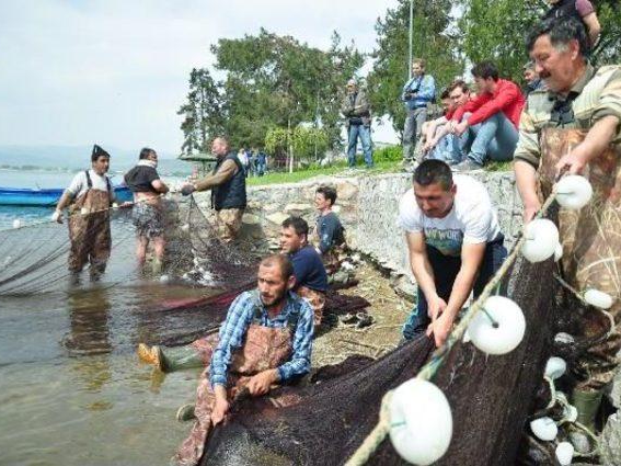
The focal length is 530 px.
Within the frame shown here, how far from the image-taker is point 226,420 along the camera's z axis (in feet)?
9.20

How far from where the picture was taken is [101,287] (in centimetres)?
632

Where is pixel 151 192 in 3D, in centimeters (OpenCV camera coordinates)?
(-217, -55, 736)

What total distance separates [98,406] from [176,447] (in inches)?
35.5

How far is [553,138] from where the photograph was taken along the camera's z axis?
270 centimetres

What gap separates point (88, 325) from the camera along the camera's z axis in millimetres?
5493

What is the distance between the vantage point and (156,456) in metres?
3.14

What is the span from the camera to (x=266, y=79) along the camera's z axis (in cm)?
4322

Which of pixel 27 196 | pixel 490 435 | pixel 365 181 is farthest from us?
pixel 27 196

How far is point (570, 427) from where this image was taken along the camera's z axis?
2667 millimetres

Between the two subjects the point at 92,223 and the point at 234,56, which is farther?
the point at 234,56

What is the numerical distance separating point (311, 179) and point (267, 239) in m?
2.21

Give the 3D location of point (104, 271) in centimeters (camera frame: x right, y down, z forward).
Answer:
(-245, 46, 642)

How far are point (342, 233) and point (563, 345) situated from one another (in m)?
4.57

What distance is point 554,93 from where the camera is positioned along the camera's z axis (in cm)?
277

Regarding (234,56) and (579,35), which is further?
(234,56)

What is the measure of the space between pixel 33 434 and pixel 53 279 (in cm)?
317

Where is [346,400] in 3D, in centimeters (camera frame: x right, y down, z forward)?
(18, 81, 259)

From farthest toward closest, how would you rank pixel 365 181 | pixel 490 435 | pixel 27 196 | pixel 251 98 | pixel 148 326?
1. pixel 251 98
2. pixel 27 196
3. pixel 365 181
4. pixel 148 326
5. pixel 490 435

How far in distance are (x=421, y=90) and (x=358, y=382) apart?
22.6ft

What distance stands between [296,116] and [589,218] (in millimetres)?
38313

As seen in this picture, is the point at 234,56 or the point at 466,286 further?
the point at 234,56

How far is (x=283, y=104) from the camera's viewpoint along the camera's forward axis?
39.8 metres
